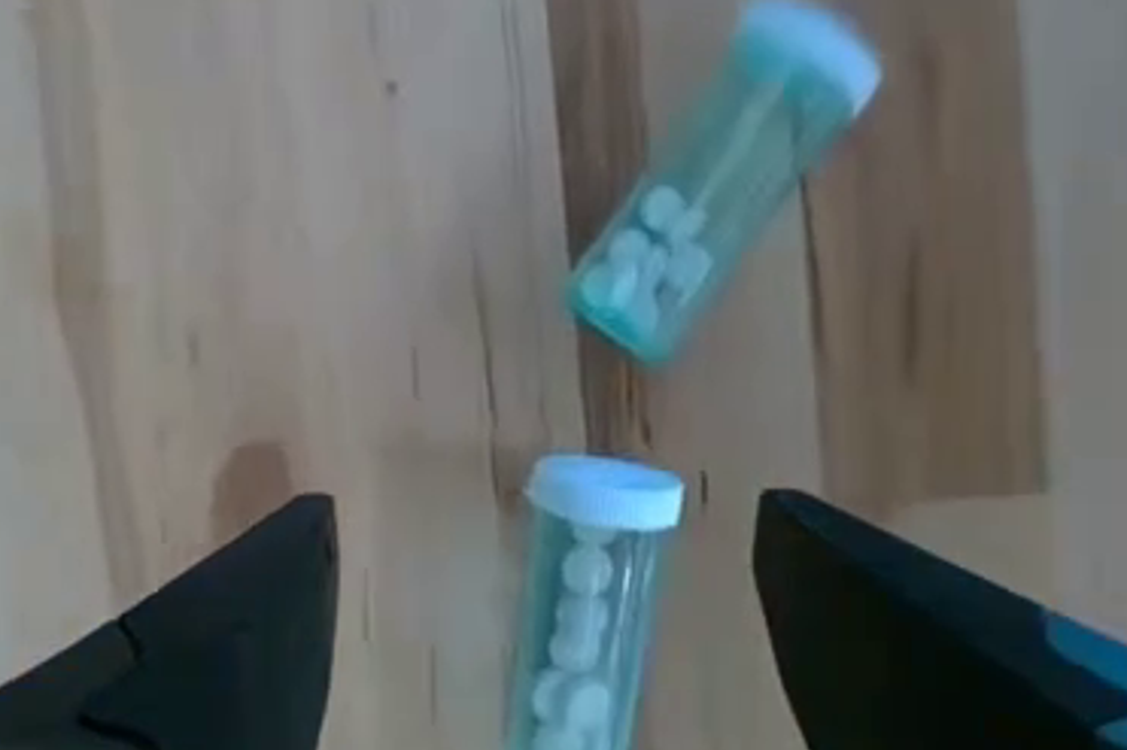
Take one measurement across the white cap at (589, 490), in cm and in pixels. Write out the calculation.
Physical size ~ 2.7 cm
Edge pixels: (530, 482), (681, 503)
Size in pixels = sqrt((681 - 530)**2 + (503 - 482)**2) = 152 px
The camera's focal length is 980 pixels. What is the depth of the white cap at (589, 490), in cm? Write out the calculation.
Depth = focal length * physical size / size in pixels = 980 * 2.7 / 152 = 17.4 cm
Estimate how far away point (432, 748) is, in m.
0.196
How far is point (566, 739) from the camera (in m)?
0.182
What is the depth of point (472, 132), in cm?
18.8
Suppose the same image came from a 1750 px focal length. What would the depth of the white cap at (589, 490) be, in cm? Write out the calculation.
Depth = focal length * physical size / size in pixels = 1750 * 2.7 / 152 = 31.1 cm
